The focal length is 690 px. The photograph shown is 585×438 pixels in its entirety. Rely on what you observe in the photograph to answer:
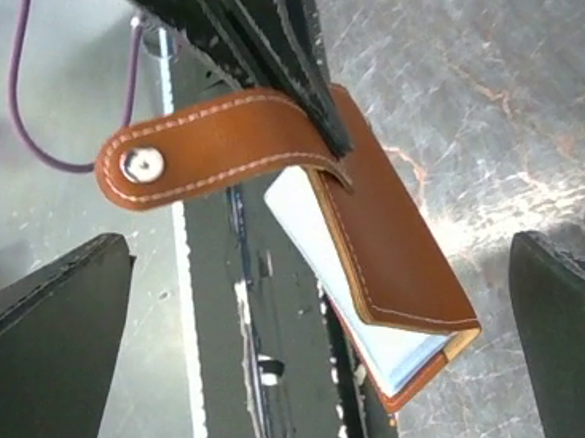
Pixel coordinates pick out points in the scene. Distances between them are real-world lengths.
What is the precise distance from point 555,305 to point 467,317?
0.09 m

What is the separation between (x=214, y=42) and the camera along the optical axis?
169 millimetres

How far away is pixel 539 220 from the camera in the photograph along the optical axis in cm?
35.5

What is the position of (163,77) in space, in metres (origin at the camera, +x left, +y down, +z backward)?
(0.108, -0.120, -0.576)

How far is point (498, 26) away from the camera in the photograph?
15.20 inches

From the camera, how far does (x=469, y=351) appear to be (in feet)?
1.22

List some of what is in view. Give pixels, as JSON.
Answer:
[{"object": "pale credit card", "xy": [318, 233]}]

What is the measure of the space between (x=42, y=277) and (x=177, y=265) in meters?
0.41

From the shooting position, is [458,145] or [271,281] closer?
[458,145]

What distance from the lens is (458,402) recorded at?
0.37m

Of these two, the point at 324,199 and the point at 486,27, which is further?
the point at 486,27

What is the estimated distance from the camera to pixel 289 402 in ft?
1.46

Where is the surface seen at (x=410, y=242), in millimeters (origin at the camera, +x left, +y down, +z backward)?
(-35, 7, -203)

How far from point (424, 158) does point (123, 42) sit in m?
0.34

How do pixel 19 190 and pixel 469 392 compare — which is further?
pixel 19 190

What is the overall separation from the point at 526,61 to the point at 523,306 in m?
0.27

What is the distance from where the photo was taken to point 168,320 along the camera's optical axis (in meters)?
0.53

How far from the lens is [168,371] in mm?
518
